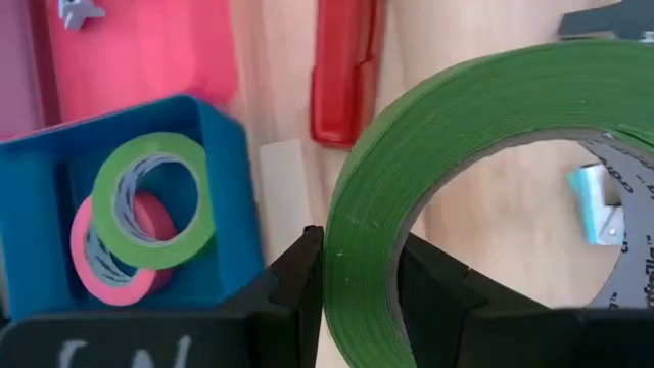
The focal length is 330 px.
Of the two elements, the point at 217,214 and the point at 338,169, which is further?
the point at 338,169

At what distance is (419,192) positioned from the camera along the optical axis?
82mm

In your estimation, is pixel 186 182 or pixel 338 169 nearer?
pixel 338 169

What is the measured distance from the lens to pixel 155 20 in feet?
1.09

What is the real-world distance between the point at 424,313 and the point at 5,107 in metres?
0.45

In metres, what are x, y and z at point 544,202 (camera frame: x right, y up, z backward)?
(0.150, -0.011, -0.230)

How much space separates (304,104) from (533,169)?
0.603ft

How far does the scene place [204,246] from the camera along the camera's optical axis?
28.1 centimetres

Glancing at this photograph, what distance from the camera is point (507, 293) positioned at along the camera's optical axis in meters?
0.06

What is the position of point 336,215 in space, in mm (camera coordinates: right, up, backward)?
(2, -7, -85)

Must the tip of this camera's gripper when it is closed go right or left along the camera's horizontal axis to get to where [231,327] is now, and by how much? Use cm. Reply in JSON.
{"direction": "left", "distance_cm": 2.0}

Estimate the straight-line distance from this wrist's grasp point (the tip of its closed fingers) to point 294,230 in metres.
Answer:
0.19

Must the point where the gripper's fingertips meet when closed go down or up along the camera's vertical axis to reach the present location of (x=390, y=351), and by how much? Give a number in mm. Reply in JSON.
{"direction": "down", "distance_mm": 28}

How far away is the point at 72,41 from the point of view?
36.8cm

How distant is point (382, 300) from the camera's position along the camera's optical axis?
0.295 ft

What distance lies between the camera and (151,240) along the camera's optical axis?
29.4cm

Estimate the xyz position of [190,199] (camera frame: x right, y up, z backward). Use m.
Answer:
(-0.137, -0.012, -0.324)

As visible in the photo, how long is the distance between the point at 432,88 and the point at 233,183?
0.22 meters

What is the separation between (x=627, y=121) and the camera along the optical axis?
0.244ft

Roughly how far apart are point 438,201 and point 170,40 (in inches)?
11.72

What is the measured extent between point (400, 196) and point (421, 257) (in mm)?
16

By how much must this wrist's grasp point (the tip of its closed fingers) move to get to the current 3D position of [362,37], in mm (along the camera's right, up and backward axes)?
(12, 119, -111)

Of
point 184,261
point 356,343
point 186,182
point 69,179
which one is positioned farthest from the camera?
point 69,179

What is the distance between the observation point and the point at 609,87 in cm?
7.2

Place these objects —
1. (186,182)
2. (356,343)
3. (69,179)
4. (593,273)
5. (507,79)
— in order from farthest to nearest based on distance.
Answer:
(69,179) > (186,182) > (593,273) > (356,343) > (507,79)

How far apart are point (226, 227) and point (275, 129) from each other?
0.10m
